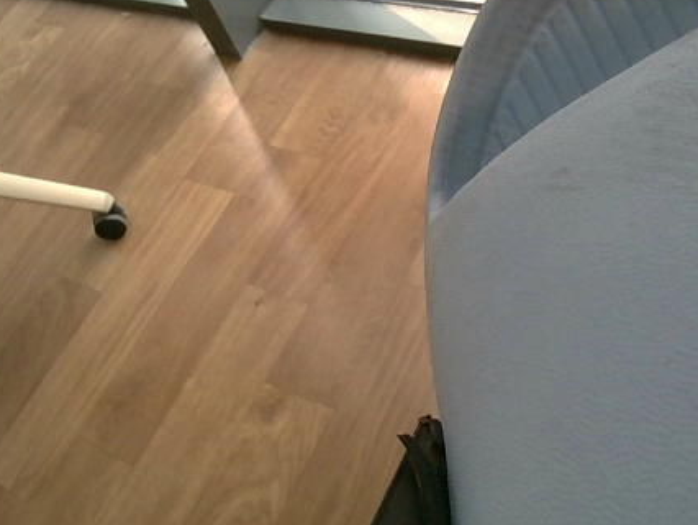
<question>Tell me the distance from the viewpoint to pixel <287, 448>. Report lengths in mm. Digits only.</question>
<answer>744</answer>
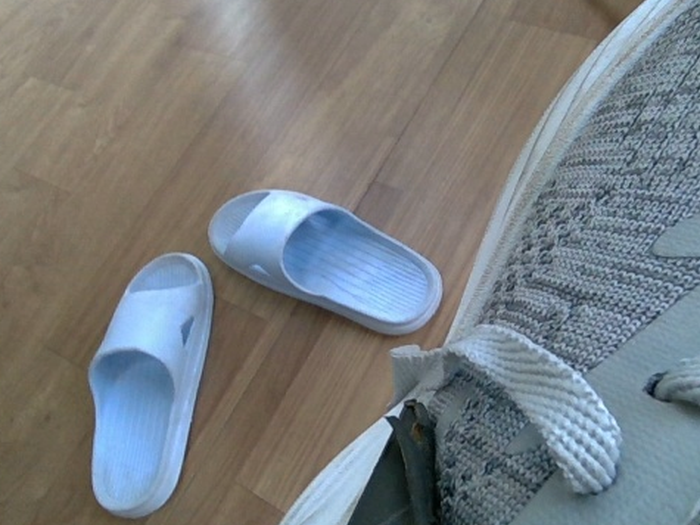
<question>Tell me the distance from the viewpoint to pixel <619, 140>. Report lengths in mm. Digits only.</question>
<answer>99</answer>
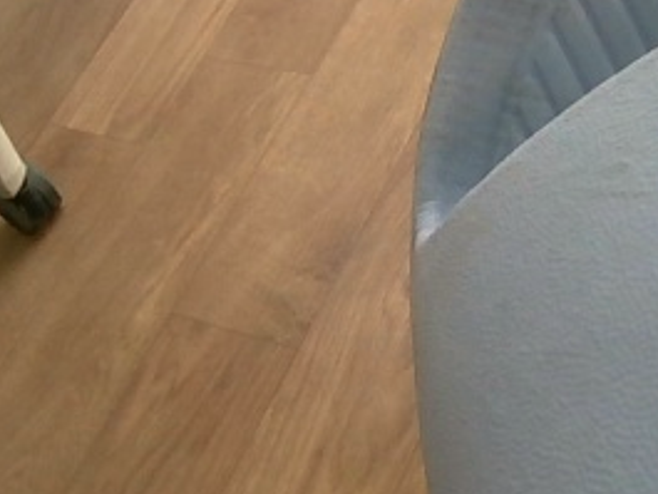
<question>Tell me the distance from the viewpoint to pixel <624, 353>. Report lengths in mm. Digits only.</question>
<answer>67</answer>
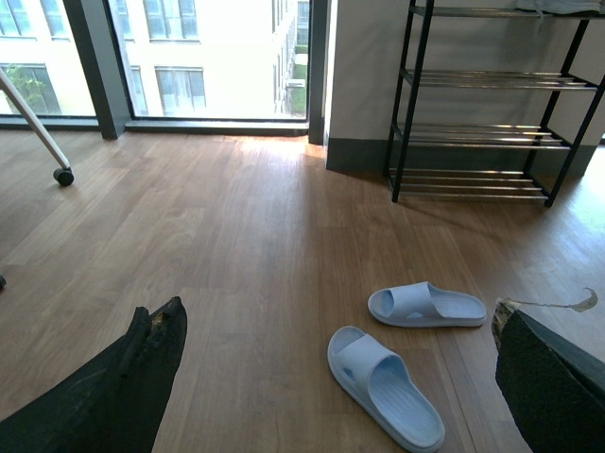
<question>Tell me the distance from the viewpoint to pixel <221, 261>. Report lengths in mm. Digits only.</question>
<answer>912</answer>
